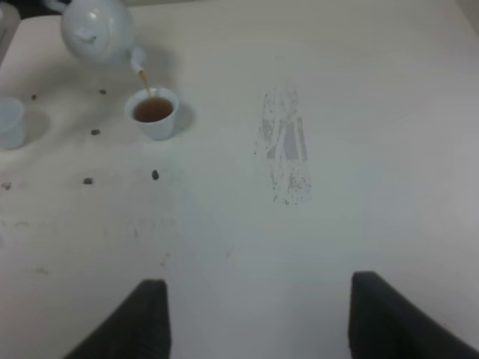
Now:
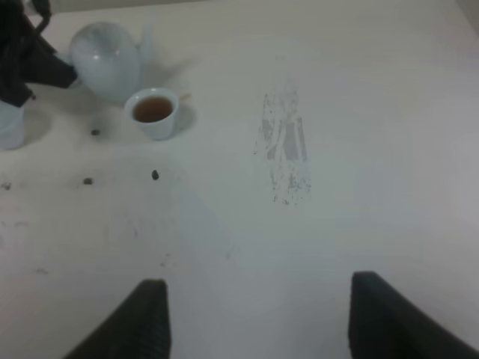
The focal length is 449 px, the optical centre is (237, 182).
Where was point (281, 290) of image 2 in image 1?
[281, 290]
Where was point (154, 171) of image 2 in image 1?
[154, 171]
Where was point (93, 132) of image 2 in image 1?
[93, 132]
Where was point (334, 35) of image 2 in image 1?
[335, 35]
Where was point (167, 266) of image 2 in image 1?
[166, 266]
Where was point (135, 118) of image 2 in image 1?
[134, 118]
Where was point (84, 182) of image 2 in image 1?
[84, 182]
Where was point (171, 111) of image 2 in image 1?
[171, 111]
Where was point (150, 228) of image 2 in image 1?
[149, 228]
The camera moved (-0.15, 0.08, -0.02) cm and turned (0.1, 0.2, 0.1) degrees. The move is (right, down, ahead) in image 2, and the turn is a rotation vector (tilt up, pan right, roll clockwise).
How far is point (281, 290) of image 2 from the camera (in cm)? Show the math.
Match in image 1: (281, 290)
Lens distortion: small
With the camera's turn undone = (281, 290) rotated by (-0.1, -0.2, -0.1) degrees = (280, 291)
Disparity in x = 280 - 281 = -1 px, too small to triangulate
Depth by eye ≈ 37.5 cm
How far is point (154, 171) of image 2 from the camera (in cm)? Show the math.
Match in image 1: (154, 171)
Lens distortion: small
With the camera's turn undone = (154, 171) rotated by (-0.1, -0.2, -0.1) degrees = (152, 172)
Disparity in x = 152 - 154 = -2 px, too small to triangulate
Depth by eye ≈ 47.0 cm
